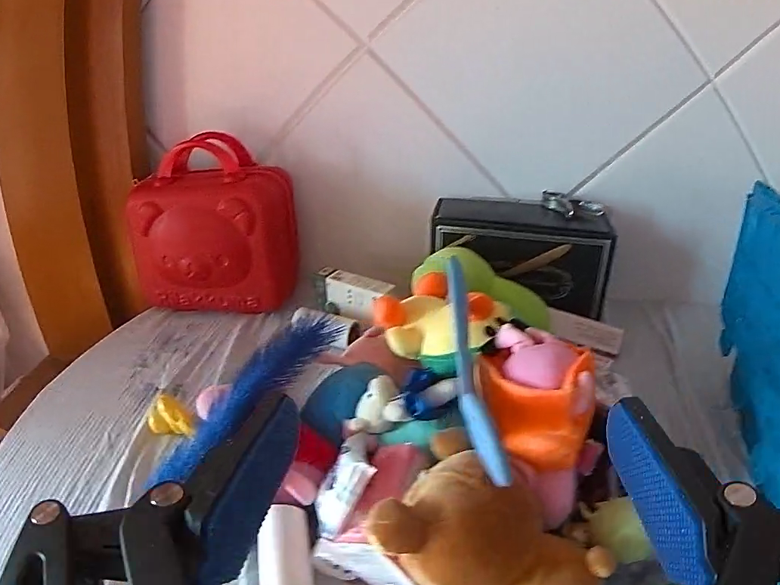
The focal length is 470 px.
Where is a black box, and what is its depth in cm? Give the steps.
Position in the image: (511, 236)
Edges: (431, 229), (610, 268)
Span in the image = √((610 − 431)² + (268 − 229)²) = 183 px
True span ≈ 27.6 cm
Distance from the camera = focal length × true span / span in the image = 470 × 27.6 / 183 = 70.9 cm
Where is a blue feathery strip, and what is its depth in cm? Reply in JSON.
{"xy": [297, 345], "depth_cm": 49.0}
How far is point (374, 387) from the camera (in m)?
0.429
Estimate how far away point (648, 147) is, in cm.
72.5
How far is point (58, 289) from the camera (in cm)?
73.5
